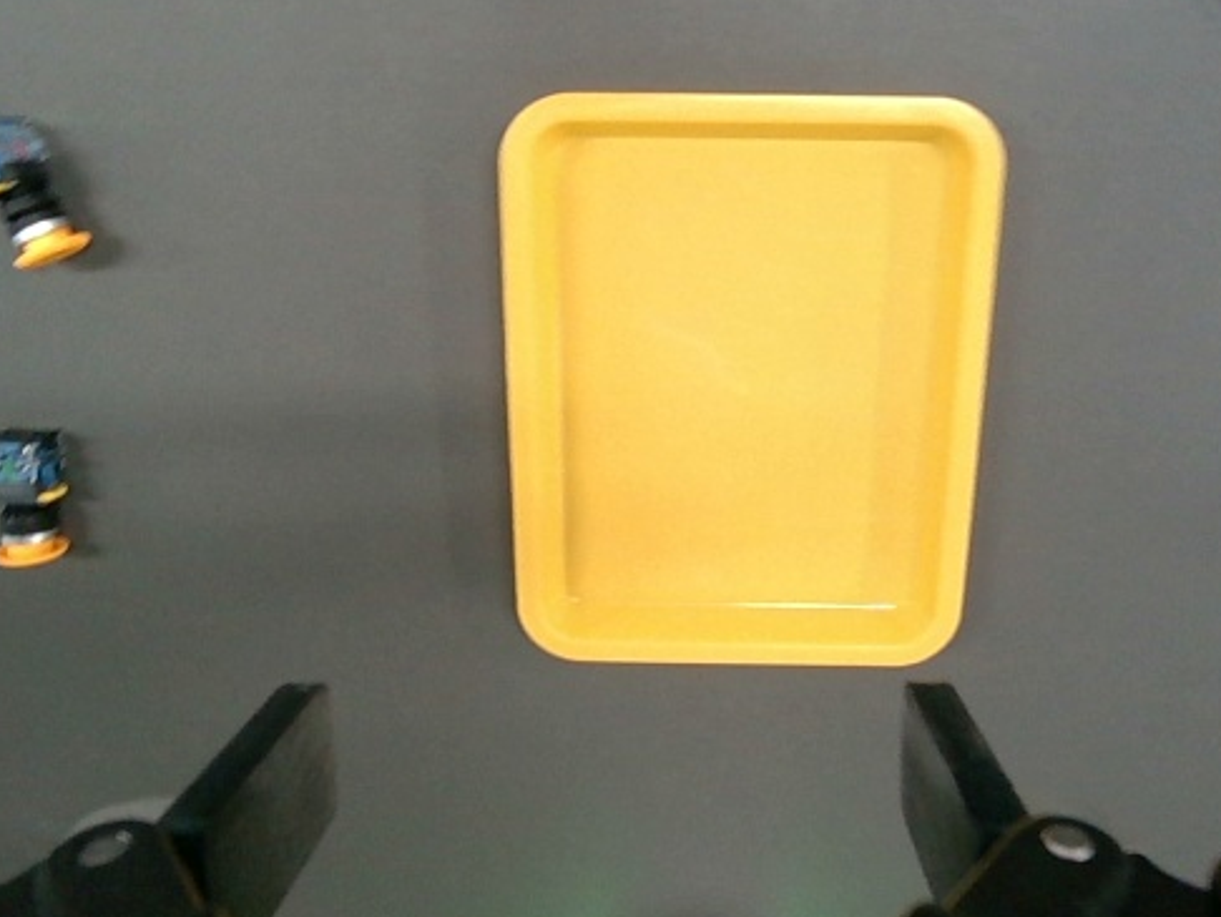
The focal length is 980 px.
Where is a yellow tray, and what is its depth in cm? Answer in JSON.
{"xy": [752, 111], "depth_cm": 50.5}
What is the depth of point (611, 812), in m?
0.654
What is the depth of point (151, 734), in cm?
65.0
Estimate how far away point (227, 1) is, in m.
0.525
